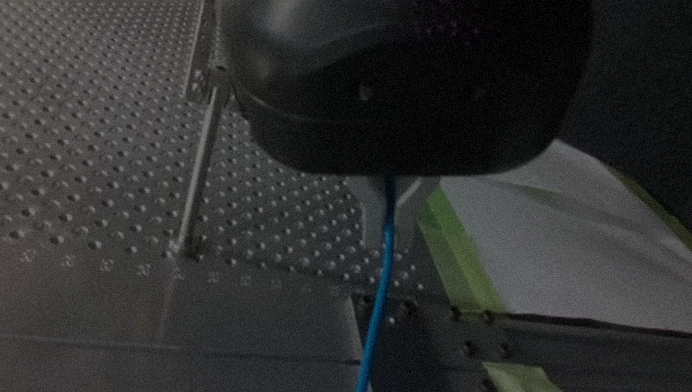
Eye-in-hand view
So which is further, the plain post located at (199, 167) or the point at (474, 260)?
The point at (474, 260), I'd say.
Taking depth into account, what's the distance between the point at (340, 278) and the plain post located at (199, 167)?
~12.5 cm
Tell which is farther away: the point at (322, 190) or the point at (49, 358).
My answer is the point at (322, 190).
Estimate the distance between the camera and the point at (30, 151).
I'd say 33.8 cm.
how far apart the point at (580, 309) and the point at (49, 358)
It's about 39.4 cm.
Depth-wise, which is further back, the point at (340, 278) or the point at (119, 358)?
That would be the point at (340, 278).
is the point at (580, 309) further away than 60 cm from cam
no
